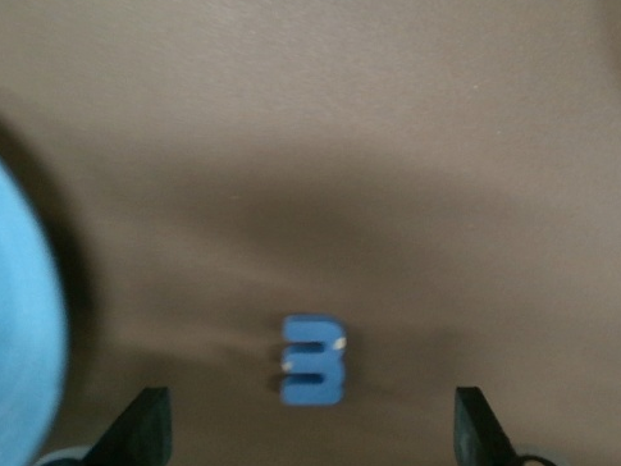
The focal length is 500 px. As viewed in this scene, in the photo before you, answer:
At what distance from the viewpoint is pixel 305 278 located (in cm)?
19.9

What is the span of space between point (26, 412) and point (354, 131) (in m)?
0.157

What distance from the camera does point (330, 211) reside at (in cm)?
19.3

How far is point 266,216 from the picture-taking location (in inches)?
7.58

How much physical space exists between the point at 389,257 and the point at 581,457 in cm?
13.5

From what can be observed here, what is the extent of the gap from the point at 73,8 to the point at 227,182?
0.079 metres

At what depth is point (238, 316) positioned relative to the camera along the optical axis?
202 millimetres

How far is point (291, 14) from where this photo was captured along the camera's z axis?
0.174 m

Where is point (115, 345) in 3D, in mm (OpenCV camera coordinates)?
(-77, 44, 203)

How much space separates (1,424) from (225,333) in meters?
0.086

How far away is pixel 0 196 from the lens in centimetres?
17.6

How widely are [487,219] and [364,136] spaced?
60 millimetres

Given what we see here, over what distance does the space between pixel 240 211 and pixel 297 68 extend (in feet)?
0.189

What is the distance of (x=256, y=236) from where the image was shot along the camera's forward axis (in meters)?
0.194

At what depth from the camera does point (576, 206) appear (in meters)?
0.194

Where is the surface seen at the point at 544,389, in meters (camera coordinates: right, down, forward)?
(0.103, 0.069, 0.214)

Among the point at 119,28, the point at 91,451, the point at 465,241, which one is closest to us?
the point at 91,451

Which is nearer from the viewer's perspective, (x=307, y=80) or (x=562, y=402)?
(x=307, y=80)

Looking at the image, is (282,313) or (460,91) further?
(282,313)

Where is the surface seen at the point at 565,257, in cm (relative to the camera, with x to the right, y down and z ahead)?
(10.6, 1.0, 19.9)

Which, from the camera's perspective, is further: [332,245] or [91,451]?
[332,245]

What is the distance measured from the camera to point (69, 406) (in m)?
0.209

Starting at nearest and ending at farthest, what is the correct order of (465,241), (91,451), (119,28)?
(91,451) < (119,28) < (465,241)
